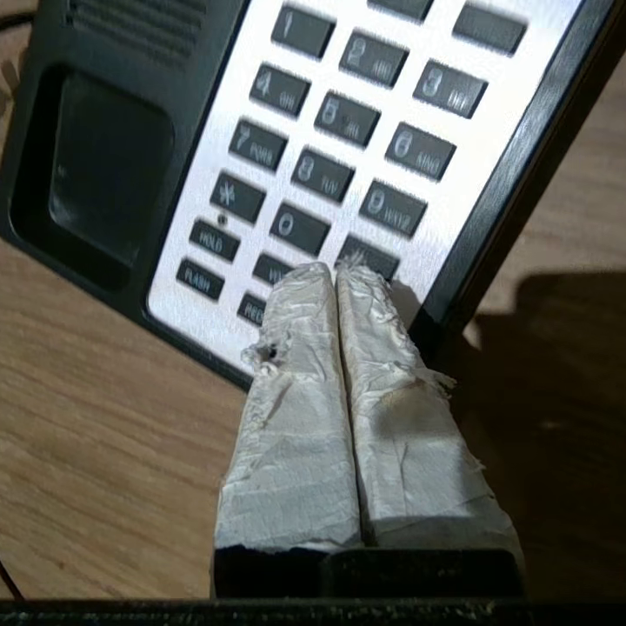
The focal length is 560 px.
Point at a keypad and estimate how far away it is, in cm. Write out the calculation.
Position in the image: (325, 165)
Endpoints: (297, 164), (347, 186)
Span in pixels = √((347 - 297)² + (186 - 164)²) = 55 px
True span ≈ 1.4 cm
Distance from the camera = focal length · true span / span in pixels = 560 · 1.4 / 55 = 14.3 cm
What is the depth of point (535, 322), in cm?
15.7
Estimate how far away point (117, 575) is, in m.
0.213
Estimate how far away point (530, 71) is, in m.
0.121
